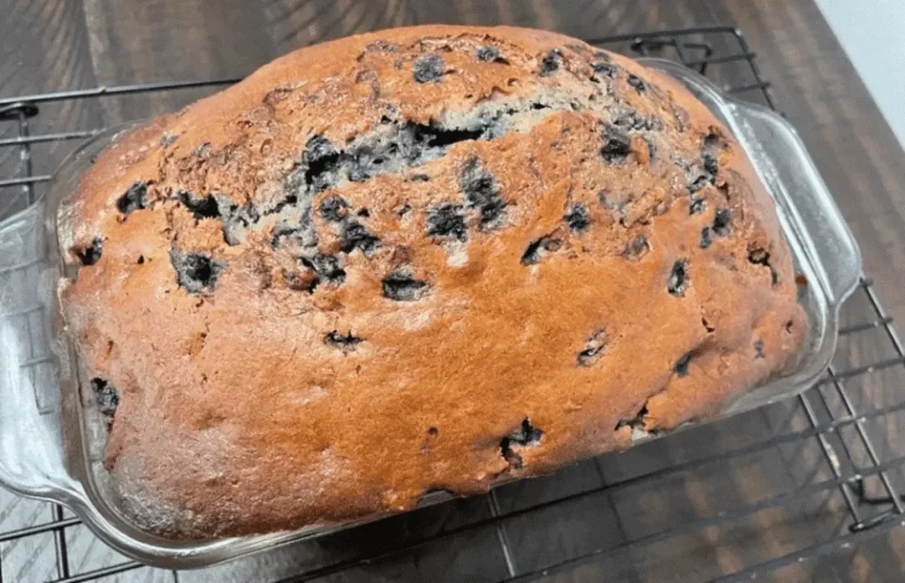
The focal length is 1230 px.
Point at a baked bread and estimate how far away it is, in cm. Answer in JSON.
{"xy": [412, 280], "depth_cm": 34.4}
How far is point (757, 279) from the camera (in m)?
0.384
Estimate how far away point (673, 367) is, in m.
0.367
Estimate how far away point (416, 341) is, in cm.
34.2
